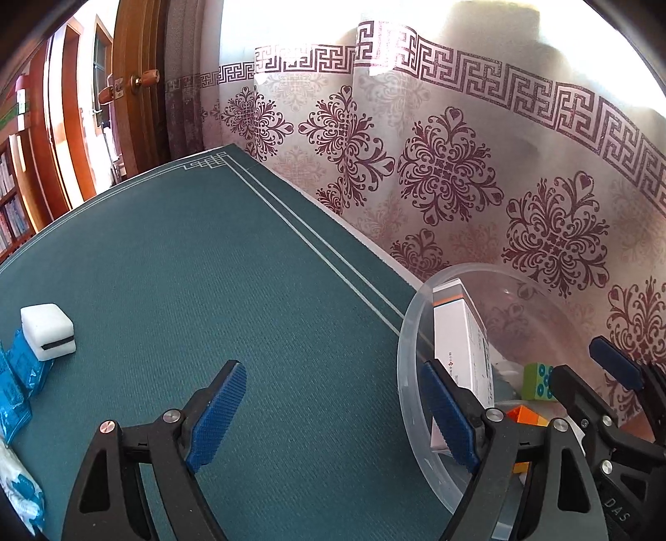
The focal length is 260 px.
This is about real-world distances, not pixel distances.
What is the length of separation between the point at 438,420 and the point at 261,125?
42.6 centimetres

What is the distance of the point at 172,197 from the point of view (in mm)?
283

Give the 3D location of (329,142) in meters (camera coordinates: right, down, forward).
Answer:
(-0.008, -0.238, 0.355)

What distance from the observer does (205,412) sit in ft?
0.239

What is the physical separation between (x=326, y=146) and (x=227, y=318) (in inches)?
12.59

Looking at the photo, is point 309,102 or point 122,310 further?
point 309,102

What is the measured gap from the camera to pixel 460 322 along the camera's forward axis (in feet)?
0.438

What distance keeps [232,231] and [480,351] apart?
0.242 metres

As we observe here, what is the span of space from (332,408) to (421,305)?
0.279ft

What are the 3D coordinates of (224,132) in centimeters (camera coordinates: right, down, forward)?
(-28.1, -40.7, 51.6)

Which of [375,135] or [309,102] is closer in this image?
[375,135]

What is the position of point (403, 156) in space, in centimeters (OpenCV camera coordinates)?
(7.1, -13.9, 22.8)

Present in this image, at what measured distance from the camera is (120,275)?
189 mm

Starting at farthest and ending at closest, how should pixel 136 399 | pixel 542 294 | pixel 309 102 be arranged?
pixel 309 102 > pixel 542 294 > pixel 136 399

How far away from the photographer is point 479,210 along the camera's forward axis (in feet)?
0.782

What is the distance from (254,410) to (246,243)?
0.156 m

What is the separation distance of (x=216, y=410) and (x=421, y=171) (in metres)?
0.287

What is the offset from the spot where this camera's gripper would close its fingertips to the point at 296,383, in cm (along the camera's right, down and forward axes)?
(-2.3, 2.2, 2.1)

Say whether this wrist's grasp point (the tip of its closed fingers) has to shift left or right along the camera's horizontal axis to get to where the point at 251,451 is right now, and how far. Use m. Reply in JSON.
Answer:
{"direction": "left", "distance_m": 0.047}

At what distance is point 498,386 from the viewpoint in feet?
0.517

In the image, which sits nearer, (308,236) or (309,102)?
(308,236)

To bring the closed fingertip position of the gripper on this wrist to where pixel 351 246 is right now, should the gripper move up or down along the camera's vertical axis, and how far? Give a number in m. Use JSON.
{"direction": "up", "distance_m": 0.079}

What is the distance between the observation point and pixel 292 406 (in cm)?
14.1

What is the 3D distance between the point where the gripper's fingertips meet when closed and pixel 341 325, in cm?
5.5

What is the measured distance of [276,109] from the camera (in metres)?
0.303

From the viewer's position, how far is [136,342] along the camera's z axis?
15.0 cm

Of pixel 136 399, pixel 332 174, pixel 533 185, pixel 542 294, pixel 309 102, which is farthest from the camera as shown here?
pixel 332 174
